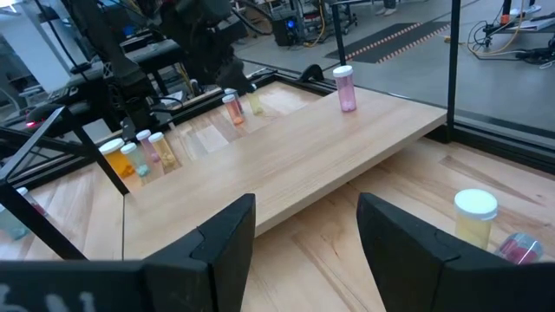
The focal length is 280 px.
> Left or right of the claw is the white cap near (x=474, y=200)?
right
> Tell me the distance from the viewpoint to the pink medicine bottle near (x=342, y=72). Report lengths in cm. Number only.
38.3
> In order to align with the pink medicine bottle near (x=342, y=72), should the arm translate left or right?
right
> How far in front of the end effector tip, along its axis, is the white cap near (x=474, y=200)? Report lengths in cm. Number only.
8.4
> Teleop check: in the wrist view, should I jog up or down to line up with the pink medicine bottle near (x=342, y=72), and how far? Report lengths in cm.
up: 2.9
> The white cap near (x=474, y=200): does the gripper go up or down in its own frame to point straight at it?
down
